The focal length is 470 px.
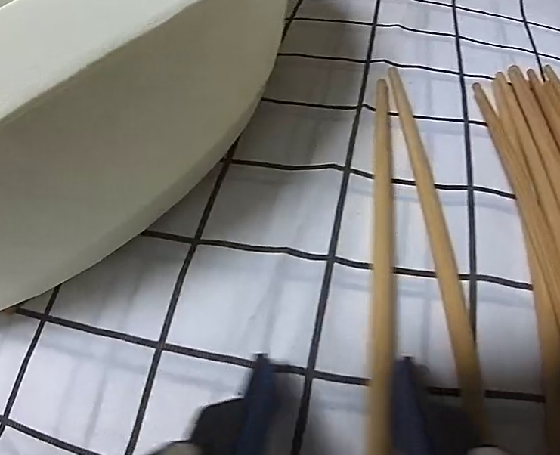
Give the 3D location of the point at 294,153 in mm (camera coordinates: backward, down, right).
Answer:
(-181, -29, 5)

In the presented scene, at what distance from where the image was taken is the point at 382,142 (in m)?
0.18

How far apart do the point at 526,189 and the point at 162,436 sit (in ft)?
0.50

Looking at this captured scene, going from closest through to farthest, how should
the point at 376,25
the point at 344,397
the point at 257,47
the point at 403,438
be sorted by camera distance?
the point at 403,438 → the point at 344,397 → the point at 257,47 → the point at 376,25

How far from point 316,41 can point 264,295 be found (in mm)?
151

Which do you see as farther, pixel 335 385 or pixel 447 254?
pixel 447 254

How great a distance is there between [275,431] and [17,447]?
0.274 ft

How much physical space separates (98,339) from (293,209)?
0.264 ft

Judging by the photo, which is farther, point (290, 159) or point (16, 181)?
point (290, 159)

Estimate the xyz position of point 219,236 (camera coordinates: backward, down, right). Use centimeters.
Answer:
(-15.9, 0.3, -2.1)

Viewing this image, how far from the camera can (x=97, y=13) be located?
0.767ft

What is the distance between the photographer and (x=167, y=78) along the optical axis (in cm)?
11.0

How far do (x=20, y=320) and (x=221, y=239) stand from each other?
80 mm

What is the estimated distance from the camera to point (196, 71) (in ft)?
0.39

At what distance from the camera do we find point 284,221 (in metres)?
0.16

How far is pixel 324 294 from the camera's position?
0.469ft

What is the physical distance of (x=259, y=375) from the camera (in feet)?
0.36

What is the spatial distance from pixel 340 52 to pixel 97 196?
0.505ft

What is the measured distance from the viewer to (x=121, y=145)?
112 millimetres

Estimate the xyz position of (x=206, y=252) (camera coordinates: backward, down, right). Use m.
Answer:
(-0.156, 0.008, -0.025)

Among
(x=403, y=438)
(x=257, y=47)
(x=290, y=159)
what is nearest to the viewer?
(x=403, y=438)

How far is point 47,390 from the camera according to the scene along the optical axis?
129mm
